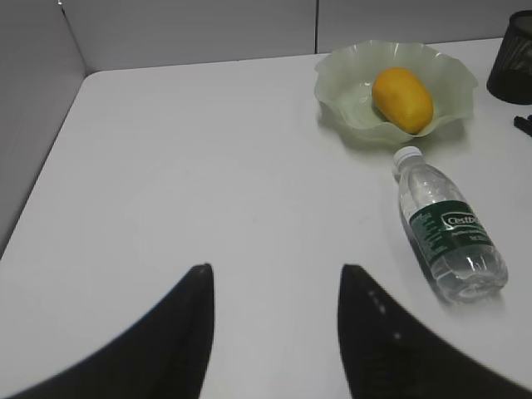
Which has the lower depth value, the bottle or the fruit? The bottle.
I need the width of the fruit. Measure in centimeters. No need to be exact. 6 cm.
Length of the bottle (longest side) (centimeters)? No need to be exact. 18 cm.
